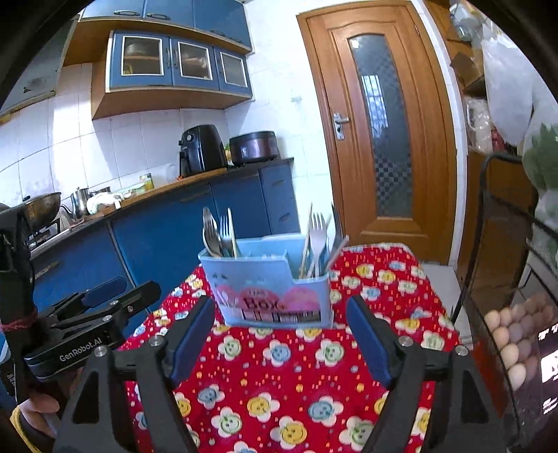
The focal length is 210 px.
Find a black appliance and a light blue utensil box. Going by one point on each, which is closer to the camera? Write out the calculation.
Black appliance: pixel (202, 151), depth ≈ 99.2 cm
Light blue utensil box: pixel (256, 291), depth ≈ 28.9 cm
Comparison: 28.9 < 99.2
Answer: light blue utensil box
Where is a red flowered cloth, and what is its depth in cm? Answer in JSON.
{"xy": [260, 390], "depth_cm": 22.3}
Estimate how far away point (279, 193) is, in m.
1.371
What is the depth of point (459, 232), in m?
1.046
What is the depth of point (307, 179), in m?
1.481
